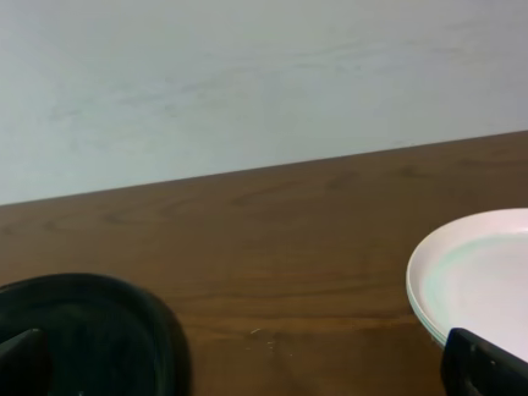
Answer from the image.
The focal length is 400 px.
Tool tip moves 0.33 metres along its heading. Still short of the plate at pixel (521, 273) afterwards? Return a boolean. False
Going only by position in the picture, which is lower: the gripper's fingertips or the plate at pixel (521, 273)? In the picture, the gripper's fingertips appear lower than the plate at pixel (521, 273).
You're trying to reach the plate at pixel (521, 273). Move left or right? Should be right.
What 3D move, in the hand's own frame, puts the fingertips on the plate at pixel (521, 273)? Go 0.222 metres to the right, 0.098 metres down and 0.195 metres forward.
